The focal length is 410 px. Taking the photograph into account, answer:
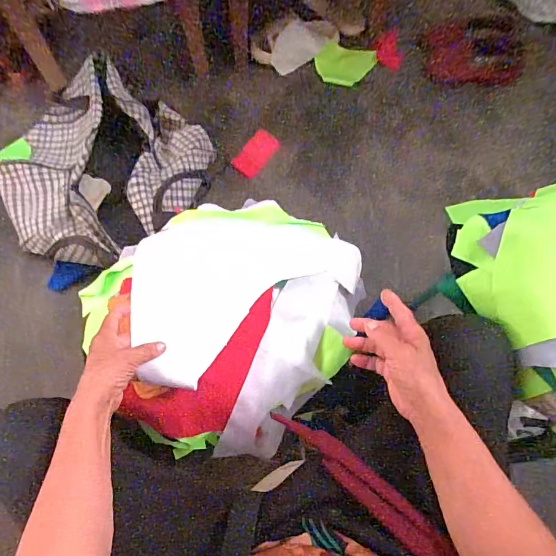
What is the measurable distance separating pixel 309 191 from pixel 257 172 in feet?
0.478

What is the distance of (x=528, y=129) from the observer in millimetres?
1156

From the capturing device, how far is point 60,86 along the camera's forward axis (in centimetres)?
106.6

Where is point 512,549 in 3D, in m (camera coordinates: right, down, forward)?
(0.209, 0.242, 0.336)

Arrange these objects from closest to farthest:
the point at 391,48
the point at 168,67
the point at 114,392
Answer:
the point at 114,392, the point at 168,67, the point at 391,48

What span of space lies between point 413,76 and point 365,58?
13.8 centimetres

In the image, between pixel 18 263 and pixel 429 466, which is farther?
pixel 18 263

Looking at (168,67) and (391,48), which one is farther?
(391,48)

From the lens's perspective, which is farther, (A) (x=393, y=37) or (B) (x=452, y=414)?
(A) (x=393, y=37)

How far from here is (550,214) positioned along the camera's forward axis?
0.533 m

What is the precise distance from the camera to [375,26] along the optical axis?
4.114 feet

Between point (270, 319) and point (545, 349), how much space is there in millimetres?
324

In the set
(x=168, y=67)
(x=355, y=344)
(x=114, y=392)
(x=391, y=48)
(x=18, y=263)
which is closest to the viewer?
(x=114, y=392)

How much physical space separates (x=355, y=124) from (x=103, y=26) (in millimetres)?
627

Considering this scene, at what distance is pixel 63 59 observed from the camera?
102.0cm

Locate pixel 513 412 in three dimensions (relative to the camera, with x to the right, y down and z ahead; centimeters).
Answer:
(27.6, 16.3, 47.9)

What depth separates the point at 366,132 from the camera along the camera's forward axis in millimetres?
1175

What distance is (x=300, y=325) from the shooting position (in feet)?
1.895

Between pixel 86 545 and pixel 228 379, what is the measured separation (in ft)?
0.852

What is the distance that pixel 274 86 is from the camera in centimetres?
124.0

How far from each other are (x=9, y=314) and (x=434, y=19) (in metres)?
1.305

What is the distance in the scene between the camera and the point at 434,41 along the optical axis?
123.8cm

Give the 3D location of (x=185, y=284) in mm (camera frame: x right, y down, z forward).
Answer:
(-137, 17, 610)
